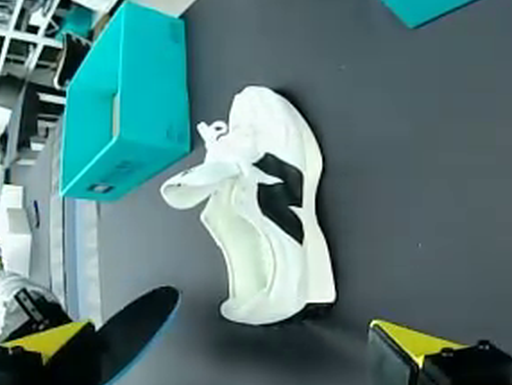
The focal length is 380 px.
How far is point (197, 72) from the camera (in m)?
0.66
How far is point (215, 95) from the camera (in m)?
0.61
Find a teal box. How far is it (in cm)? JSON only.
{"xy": [128, 99], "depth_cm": 58.5}
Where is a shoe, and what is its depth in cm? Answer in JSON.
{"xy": [255, 179], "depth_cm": 39.4}
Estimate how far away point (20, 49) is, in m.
3.94
